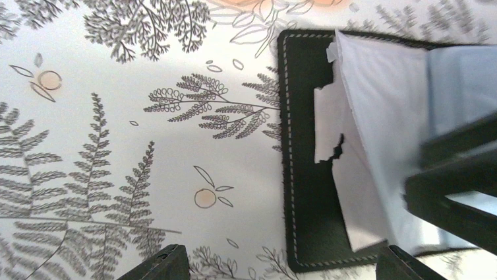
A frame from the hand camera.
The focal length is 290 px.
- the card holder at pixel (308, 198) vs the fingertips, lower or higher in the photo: Higher
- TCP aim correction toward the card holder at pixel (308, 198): Right by 1 cm; up by 0 cm
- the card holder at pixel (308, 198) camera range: 13 cm
